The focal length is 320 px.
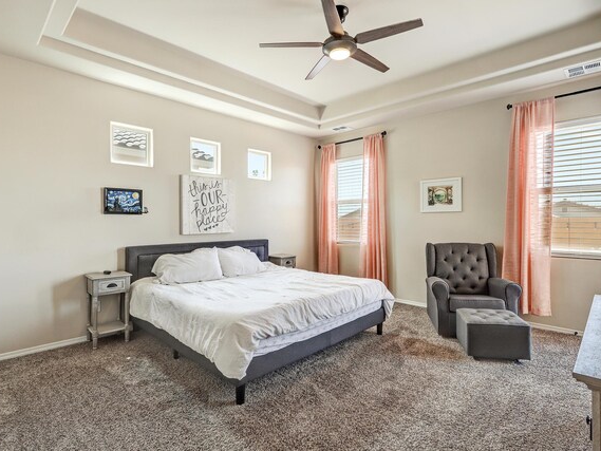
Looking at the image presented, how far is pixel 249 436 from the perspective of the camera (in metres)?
2.01

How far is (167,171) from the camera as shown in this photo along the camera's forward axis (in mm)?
4319

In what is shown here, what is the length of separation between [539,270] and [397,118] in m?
2.95

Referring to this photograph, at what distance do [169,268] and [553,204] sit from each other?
15.2 ft

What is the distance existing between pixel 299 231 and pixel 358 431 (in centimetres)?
425

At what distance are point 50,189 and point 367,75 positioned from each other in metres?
4.00

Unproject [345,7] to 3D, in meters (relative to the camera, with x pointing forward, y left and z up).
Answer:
(2.88, -0.41, 1.95)

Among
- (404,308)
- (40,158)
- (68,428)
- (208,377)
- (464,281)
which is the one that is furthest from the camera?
(404,308)

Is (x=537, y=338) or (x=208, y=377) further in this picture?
(x=537, y=338)

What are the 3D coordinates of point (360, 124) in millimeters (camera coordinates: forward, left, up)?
(5450, -1027, 1727)

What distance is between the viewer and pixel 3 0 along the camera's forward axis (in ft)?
7.95

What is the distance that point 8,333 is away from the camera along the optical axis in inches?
127

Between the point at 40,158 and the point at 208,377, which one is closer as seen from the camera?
the point at 208,377

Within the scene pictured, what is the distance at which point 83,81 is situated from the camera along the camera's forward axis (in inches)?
143

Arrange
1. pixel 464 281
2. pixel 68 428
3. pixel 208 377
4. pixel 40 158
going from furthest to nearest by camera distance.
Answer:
pixel 464 281 → pixel 40 158 → pixel 208 377 → pixel 68 428

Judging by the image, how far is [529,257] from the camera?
12.7 ft

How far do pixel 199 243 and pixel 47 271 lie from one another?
5.57ft

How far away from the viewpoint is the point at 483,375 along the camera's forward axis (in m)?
2.72

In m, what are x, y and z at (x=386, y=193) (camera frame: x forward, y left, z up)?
(5.39, -1.44, 0.53)

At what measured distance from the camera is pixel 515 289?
11.6ft

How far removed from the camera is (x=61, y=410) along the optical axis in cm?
232

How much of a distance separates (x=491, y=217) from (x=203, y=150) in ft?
13.7
